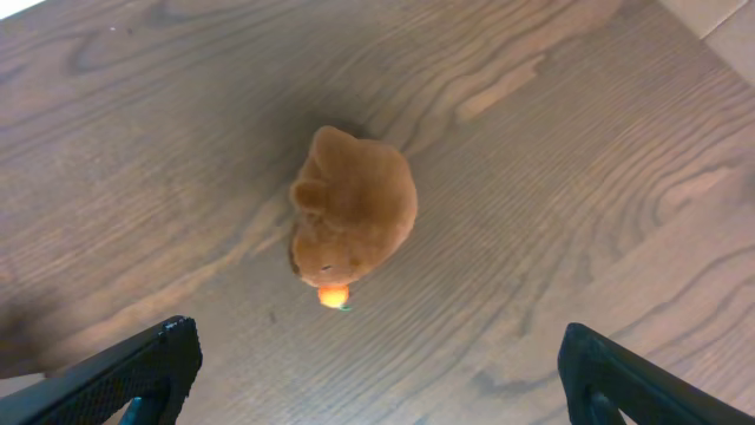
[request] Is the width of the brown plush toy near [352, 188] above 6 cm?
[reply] yes
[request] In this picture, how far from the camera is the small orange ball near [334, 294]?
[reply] 28.1 cm
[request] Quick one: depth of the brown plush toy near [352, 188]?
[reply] 26.1 cm
